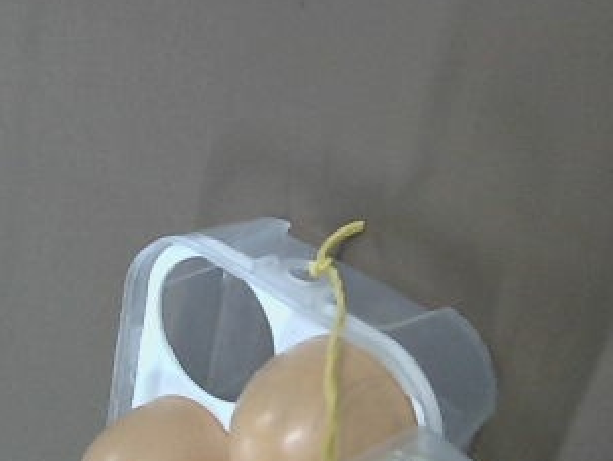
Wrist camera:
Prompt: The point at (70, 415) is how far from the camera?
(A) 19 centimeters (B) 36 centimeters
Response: (B)

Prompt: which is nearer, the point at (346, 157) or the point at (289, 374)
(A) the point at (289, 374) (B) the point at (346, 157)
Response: (A)

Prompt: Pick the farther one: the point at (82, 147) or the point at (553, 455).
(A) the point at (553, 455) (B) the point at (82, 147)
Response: (B)

